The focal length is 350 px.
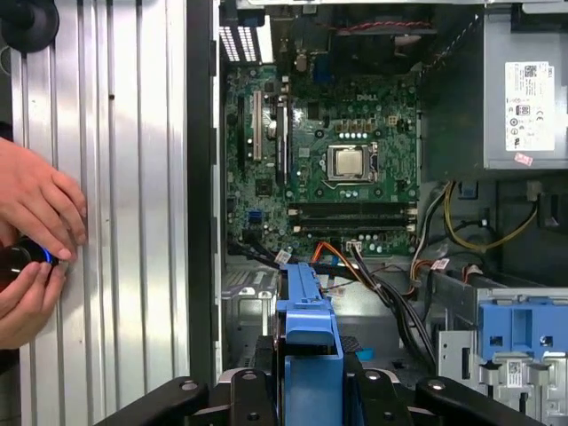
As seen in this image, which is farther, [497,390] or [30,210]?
[30,210]

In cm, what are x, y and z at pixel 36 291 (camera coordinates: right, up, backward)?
(-30.1, -9.0, -42.6)

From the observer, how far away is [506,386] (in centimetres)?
30.8

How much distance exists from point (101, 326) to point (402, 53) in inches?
19.79

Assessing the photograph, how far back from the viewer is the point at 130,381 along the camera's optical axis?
1.577 ft

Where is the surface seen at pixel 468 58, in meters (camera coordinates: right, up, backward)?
(0.178, 0.153, -0.333)

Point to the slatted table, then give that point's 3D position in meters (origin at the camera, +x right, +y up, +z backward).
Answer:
[134,177], at (-0.202, 0.055, -0.477)

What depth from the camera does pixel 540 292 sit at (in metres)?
0.30

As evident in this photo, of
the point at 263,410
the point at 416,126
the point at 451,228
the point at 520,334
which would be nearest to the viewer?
the point at 263,410

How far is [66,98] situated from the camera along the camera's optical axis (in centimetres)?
47.6

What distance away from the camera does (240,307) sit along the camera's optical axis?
47.2 cm

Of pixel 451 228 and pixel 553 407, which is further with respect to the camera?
pixel 451 228

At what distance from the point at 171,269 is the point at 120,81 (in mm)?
266

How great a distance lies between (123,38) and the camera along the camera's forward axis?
1.556 ft

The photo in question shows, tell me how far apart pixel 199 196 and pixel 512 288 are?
28.1 centimetres

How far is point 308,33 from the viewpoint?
36.6 cm

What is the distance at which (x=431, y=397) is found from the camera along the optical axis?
0.10 m

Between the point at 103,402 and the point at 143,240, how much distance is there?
0.762ft
